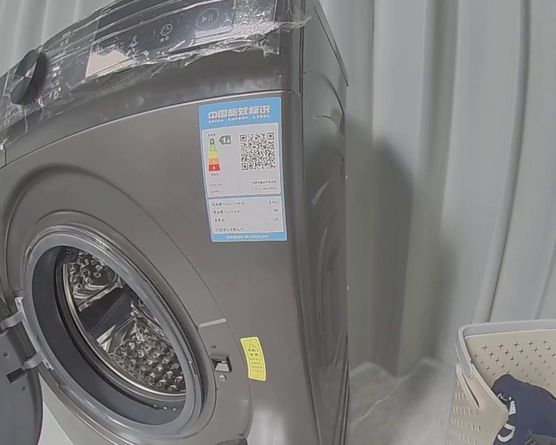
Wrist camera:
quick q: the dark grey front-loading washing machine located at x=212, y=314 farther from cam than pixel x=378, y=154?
no
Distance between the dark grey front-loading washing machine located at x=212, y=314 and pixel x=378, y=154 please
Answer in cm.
Just about 63.4 centimetres.
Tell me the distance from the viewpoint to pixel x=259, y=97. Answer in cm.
About 22.8 centimetres from the camera.
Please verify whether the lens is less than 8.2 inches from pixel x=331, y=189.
no
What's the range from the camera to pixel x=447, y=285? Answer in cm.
I'd estimate 76.6 centimetres.
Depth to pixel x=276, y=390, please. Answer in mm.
Approximately 288 millimetres.
